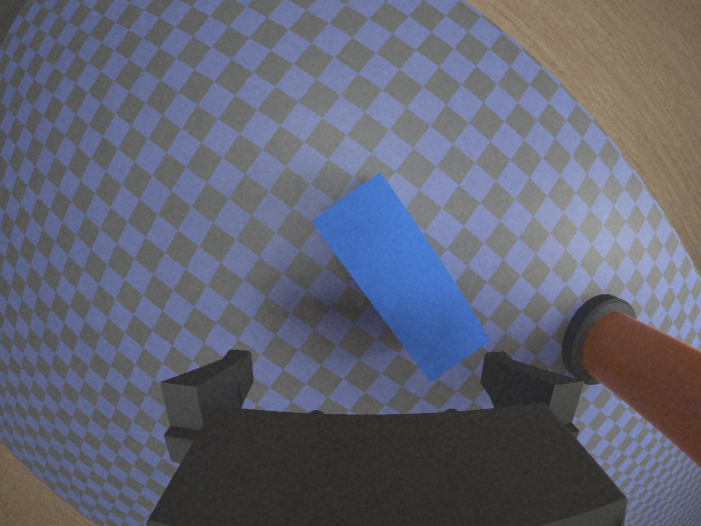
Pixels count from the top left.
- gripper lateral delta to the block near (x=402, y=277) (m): right: 0.023
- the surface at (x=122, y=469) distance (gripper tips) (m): 0.379
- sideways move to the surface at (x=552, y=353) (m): right: 0.184
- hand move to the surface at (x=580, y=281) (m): right: 0.205, up: 0.002 and forward: 0.140
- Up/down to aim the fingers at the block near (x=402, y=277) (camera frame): up
